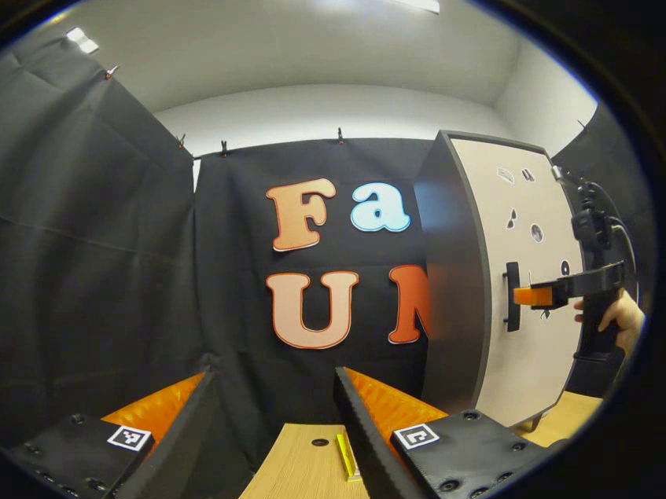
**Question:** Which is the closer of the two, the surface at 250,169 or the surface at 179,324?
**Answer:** the surface at 179,324

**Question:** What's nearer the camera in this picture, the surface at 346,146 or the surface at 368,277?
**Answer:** the surface at 368,277

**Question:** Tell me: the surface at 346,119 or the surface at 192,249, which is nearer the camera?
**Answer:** the surface at 192,249

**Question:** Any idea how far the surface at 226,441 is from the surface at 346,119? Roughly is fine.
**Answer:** 228 centimetres

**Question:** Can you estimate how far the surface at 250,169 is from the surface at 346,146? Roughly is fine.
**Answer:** 46 centimetres

